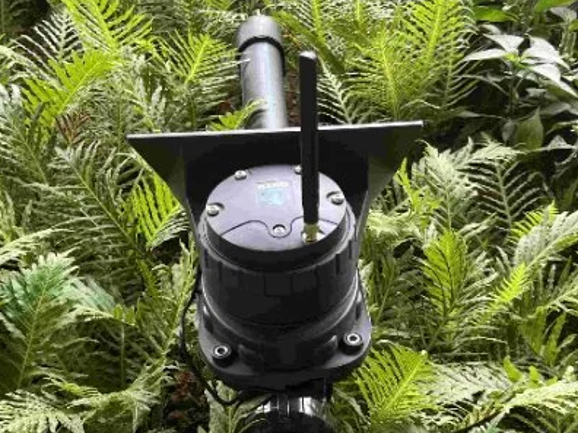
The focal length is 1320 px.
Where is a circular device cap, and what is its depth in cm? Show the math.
Position in the image: (270, 216)
Opposite edges: (203, 217), (349, 215)
Apparent size = √((349 - 203)² + (217 - 215)²) = 146 px
Actual size ≈ 7.9 cm
Distance = focal length × actual size / apparent size = 1320 × 7.9 / 146 = 71.4 cm
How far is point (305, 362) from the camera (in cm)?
74.3
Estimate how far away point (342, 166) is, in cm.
74.6
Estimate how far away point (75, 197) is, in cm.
97.7
